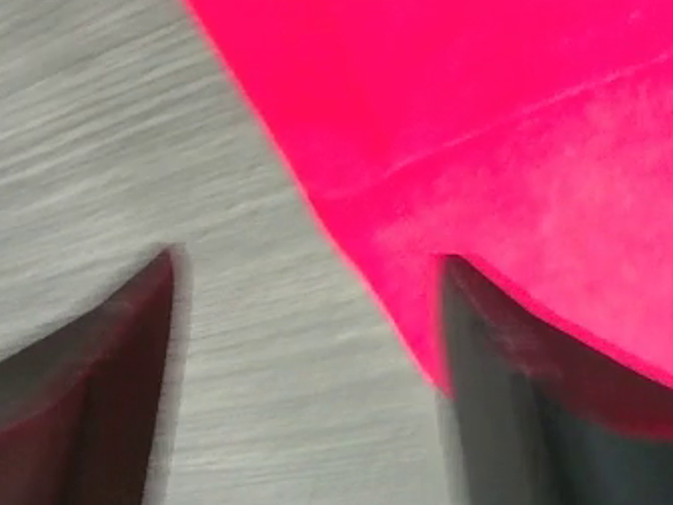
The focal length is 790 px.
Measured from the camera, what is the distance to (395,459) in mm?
259

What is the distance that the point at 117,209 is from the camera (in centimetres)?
22.8

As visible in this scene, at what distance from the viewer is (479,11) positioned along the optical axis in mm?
170

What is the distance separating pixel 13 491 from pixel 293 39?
0.443 ft

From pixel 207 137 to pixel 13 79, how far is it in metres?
0.057

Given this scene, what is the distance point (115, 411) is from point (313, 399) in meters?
0.149

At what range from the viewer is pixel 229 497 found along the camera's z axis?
29.1 centimetres

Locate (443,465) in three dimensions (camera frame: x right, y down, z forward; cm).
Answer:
(3.4, 6.7, 25.6)

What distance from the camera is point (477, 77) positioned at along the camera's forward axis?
0.179m

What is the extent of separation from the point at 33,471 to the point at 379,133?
13.3 cm

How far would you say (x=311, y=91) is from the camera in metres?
0.191

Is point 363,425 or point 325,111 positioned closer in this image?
point 325,111

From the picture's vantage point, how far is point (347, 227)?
212mm

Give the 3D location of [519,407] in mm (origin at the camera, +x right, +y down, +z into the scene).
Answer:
(22, 19, 99)

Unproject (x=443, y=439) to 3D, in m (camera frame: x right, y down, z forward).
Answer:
(0.033, 0.057, 0.249)

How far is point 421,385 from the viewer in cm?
23.9

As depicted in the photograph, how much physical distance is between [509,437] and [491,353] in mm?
12

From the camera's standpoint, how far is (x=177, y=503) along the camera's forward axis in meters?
0.300

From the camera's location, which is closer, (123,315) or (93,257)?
(123,315)

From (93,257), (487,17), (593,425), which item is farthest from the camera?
(93,257)

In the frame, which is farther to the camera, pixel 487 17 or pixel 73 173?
pixel 73 173

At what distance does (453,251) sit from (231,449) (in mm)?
116

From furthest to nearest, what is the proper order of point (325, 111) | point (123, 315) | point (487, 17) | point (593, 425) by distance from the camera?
point (325, 111) > point (487, 17) > point (123, 315) > point (593, 425)
